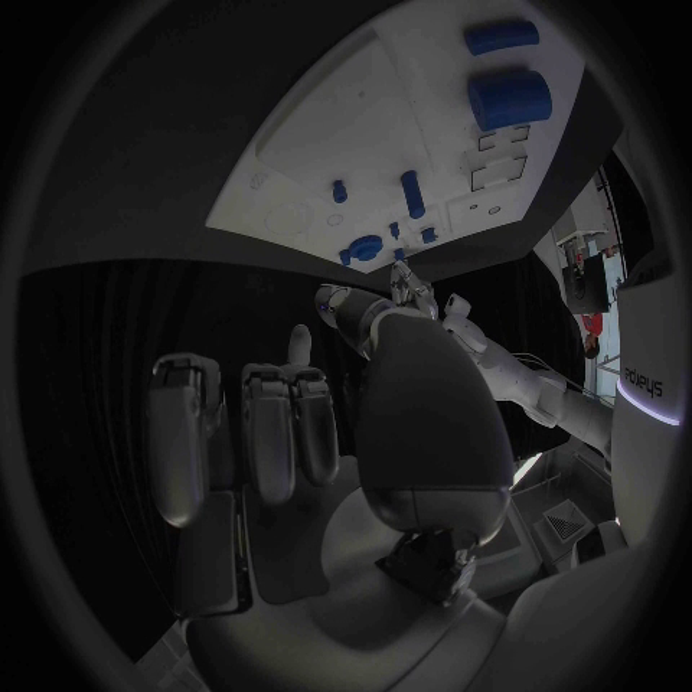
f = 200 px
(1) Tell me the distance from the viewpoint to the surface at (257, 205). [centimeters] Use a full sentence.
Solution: In camera coordinates, the surface at (257, 205) has a depth of 18.1 cm.
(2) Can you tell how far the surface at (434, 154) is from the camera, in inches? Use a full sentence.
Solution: Along the camera's viewing axis, the surface at (434, 154) is 5.8 in out.
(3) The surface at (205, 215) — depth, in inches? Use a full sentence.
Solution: The surface at (205, 215) appears at a camera distance of 6.8 in.
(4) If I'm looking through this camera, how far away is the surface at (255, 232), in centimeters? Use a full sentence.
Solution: The surface at (255, 232) sits 22.7 cm from the camera.
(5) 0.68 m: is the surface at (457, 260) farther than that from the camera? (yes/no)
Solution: no
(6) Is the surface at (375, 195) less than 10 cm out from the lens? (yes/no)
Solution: no
